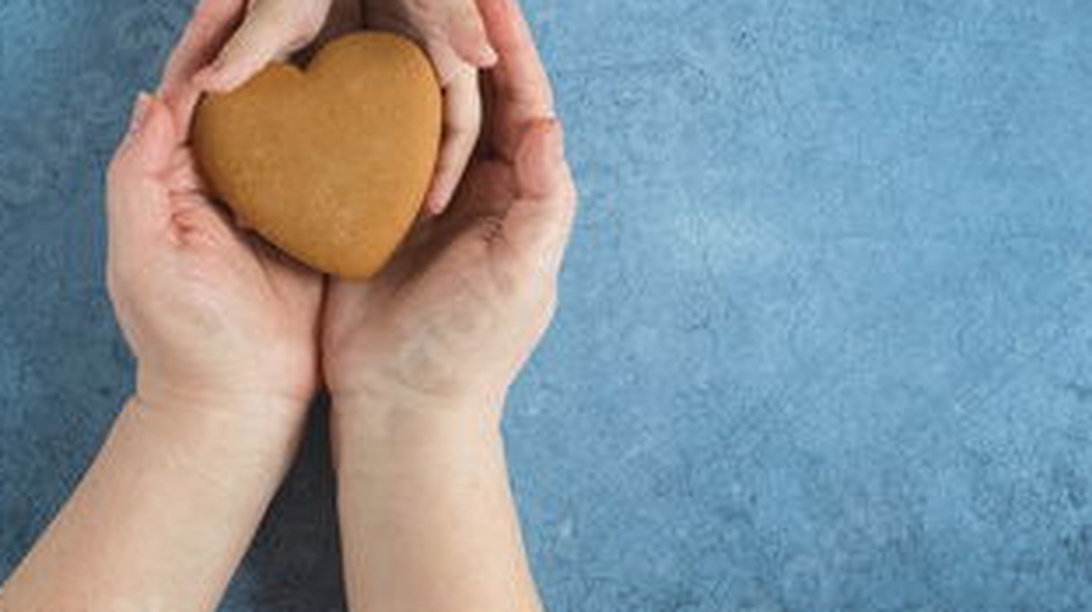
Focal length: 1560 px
Is point x=855, y=40 or the heart-shaped cookie at x=327, y=152 the nearer one? Answer in JSON. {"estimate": "heart-shaped cookie at x=327, y=152"}
How far off is the heart-shaped cookie at x=327, y=152 from point x=71, y=71 (mm)? Answer in JSON. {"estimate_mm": 143}
How far does the camera sit from point x=876, y=145 (mm)? Answer in JSON. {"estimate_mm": 606}
